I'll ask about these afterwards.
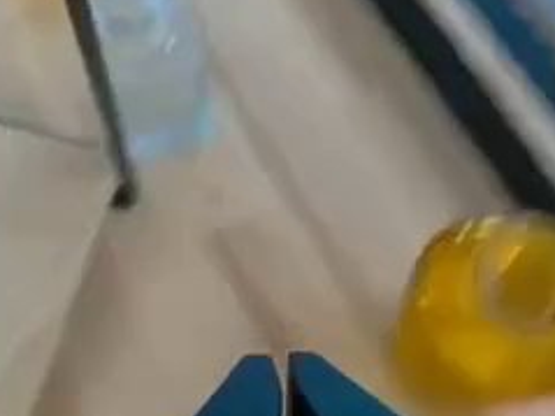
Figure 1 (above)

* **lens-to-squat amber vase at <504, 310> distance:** 267 millimetres.
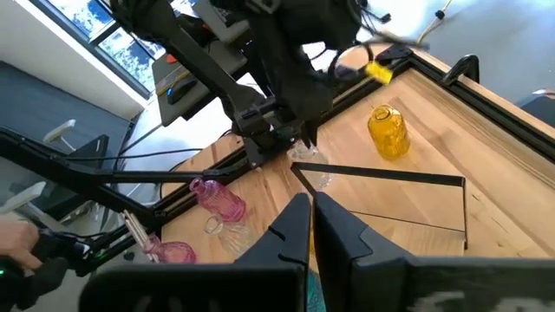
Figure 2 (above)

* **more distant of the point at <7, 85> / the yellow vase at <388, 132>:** The point at <7, 85>.
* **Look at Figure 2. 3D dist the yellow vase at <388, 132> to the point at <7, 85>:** 3350 millimetres.
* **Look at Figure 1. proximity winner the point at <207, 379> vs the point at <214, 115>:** The point at <207, 379>.
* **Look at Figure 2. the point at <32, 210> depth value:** 1588 millimetres.
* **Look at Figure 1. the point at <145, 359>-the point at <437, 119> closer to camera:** The point at <145, 359>.
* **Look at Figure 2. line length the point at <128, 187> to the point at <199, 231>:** 208 millimetres.
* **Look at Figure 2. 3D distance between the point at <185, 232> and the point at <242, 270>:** 700 millimetres.
